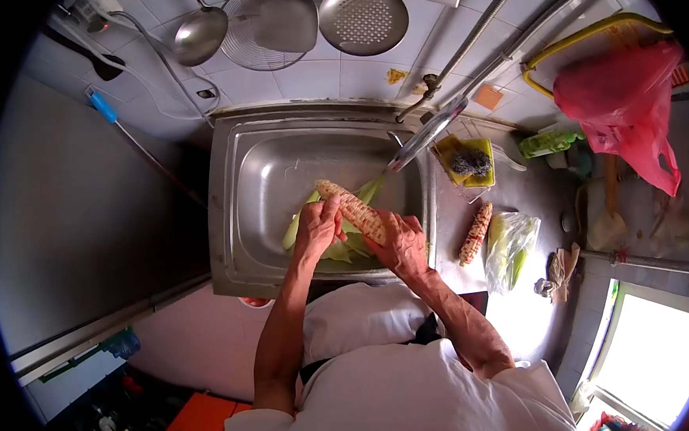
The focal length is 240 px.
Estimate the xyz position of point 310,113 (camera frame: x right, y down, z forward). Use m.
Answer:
(-0.097, -0.286, 0.634)

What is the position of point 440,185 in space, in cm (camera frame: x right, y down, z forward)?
(27.2, -8.6, 64.7)

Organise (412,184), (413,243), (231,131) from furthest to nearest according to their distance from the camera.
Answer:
(412,184)
(231,131)
(413,243)

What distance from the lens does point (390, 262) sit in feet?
1.426

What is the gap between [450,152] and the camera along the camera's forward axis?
492 mm

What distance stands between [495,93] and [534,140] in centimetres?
30.2

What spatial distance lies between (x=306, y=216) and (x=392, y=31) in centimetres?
33.5

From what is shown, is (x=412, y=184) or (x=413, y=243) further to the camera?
(x=412, y=184)

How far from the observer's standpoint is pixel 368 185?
30.34 inches

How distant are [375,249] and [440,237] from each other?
11.05 inches

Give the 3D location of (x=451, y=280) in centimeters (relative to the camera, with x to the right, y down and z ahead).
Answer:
(31.7, 19.2, 65.1)

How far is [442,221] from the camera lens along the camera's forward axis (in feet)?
2.115

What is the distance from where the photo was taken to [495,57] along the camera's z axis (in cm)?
32.0

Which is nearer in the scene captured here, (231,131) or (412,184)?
(231,131)

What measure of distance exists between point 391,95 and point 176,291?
0.952 metres

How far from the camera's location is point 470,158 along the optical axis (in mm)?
458

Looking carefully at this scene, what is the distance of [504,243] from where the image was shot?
0.583 metres

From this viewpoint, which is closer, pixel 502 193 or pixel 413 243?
pixel 413 243

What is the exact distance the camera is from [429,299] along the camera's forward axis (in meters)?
0.397

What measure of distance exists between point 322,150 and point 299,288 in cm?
51.9

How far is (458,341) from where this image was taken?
1.222 ft

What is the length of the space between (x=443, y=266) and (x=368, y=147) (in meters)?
0.443

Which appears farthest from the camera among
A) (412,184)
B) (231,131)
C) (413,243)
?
(412,184)
